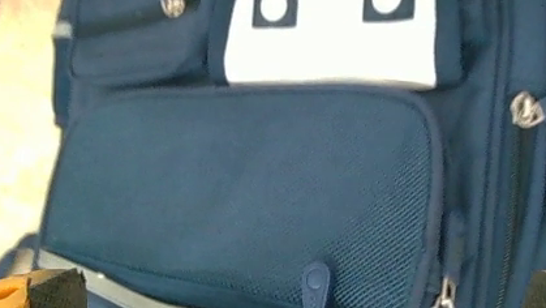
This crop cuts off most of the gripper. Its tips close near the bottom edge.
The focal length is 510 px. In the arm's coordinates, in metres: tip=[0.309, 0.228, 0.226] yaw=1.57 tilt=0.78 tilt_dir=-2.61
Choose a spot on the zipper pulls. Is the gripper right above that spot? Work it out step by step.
Zipper pulls: pixel (443, 302)
Where the gripper would land: (432, 249)
Offset right in the picture: about 0.003 m
Offset up in the picture: about -0.019 m
Picture right, in the arm's axes = (cos(yaw), sin(yaw)) = (cos(1.57), sin(1.57)) = (0.001, 1.000)
Picture up, in the arm's axes = (-sin(yaw), cos(yaw)) = (-1.000, 0.001)
Move = offset right * picture right + offset up * picture up = 0.003 * (0.001, 1.000) + (-0.019) * (-1.000, 0.001) = (0.019, 0.003) m
Target = tip + move = (0.309, 0.228) + (0.019, 0.003) = (0.328, 0.231) m
Length of the move = sqrt(0.019^2 + 0.003^2) = 0.019 m
Lined up (within 0.02 m)? 0.019 < 0.02, so yes
